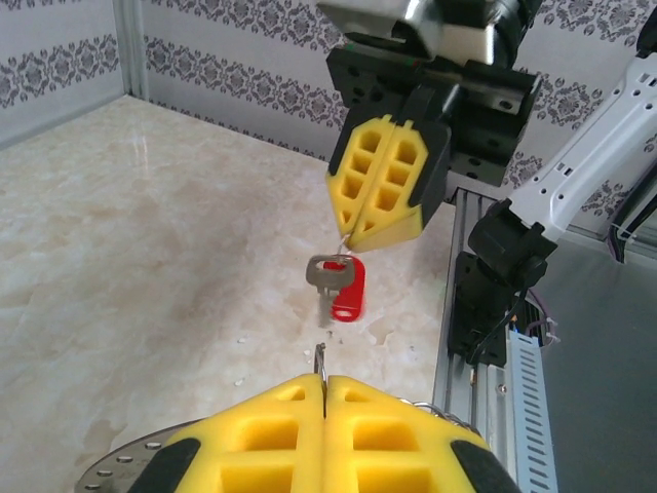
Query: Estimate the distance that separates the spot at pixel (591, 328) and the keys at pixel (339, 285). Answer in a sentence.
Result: From the spot at pixel (591, 328) to the keys at pixel (339, 285) it is 20.7 inches.
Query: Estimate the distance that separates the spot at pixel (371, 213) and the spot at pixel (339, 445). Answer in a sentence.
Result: From the spot at pixel (371, 213) to the spot at pixel (339, 445) it is 5.5 inches.
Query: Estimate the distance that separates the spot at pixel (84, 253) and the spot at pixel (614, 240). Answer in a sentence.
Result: From the spot at pixel (84, 253) to the spot at pixel (614, 240) it is 33.5 inches.
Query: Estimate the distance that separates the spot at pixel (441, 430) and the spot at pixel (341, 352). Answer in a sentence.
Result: From the spot at pixel (441, 430) to the spot at pixel (341, 352) it is 15.8 inches.
